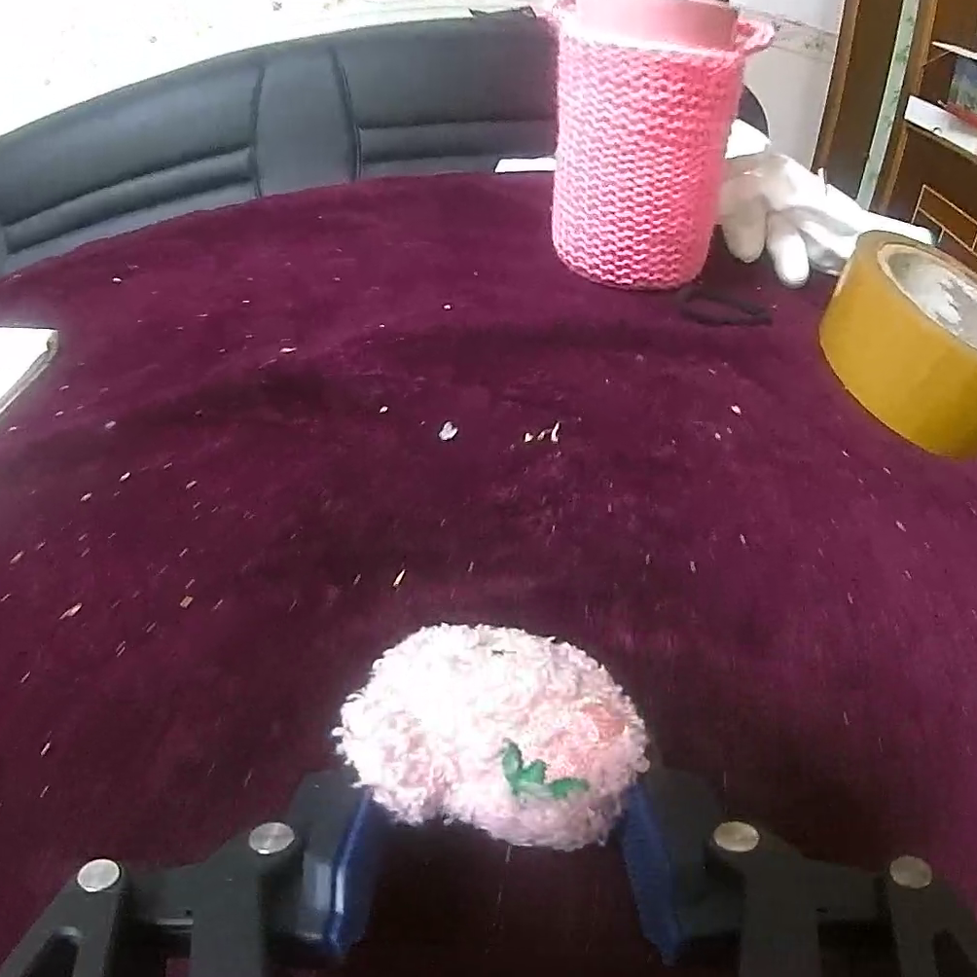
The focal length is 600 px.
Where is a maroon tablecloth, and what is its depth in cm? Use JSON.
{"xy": [311, 456], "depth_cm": 18.1}
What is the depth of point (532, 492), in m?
0.17
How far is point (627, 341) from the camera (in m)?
0.22
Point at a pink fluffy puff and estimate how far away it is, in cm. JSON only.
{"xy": [496, 748], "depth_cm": 9.5}
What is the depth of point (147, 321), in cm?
23.7
